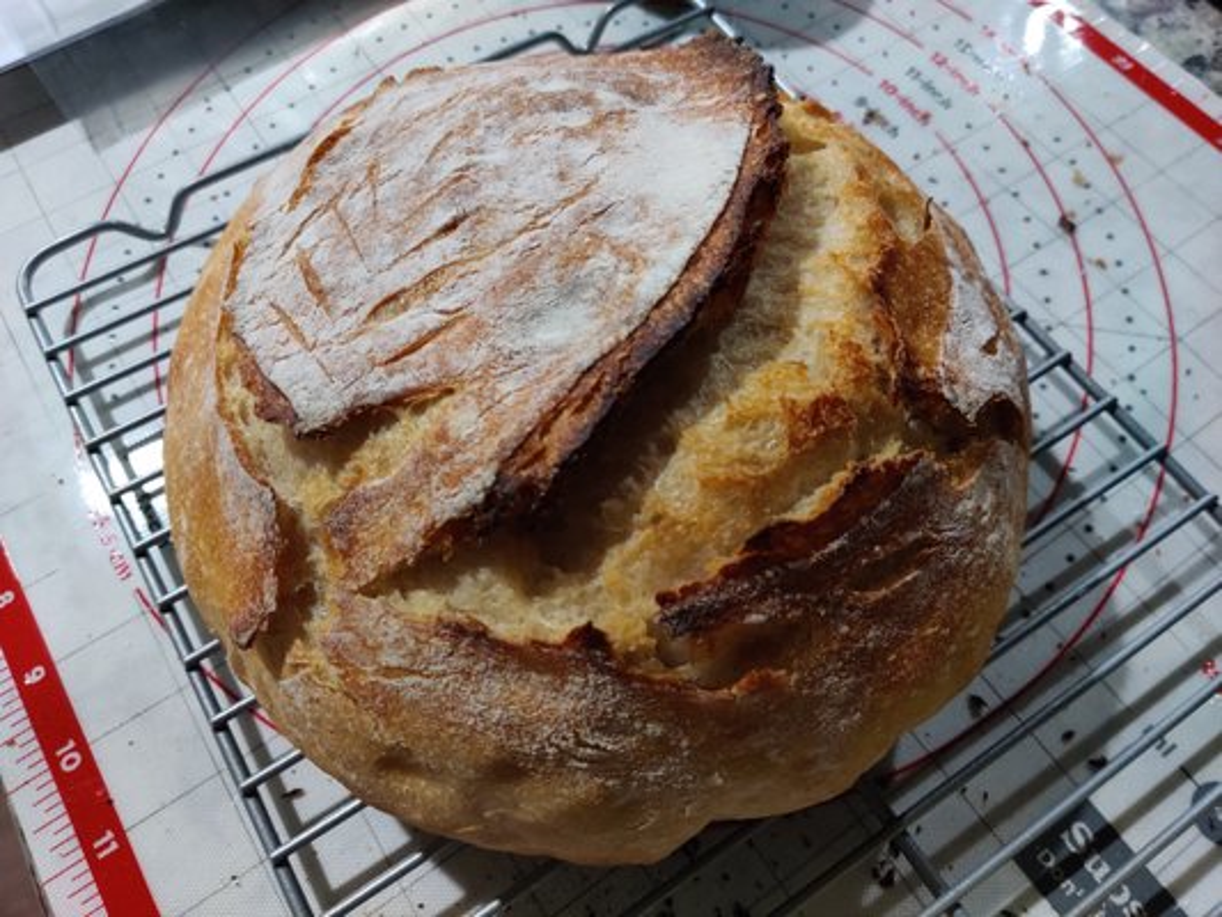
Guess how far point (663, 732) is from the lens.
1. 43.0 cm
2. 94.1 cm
1
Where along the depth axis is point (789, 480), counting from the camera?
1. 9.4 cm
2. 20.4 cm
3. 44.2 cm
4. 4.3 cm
3
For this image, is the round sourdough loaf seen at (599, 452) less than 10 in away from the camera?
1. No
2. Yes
1
